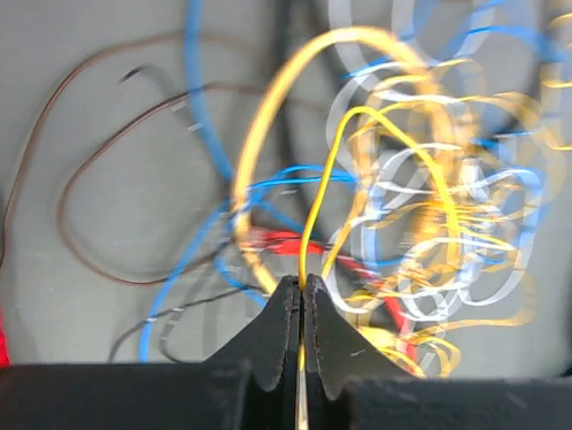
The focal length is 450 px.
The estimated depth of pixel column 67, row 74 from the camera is 7.3 inches.
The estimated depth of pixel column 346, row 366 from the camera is 3.0 inches.
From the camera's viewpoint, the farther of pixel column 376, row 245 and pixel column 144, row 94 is pixel column 376, row 245.
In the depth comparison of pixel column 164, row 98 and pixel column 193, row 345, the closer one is pixel column 164, row 98.
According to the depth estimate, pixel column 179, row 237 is 9.0 inches from the camera.
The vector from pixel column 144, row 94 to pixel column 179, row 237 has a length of 2.8 inches.
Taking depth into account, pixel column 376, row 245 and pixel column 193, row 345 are 5.3 inches apart.
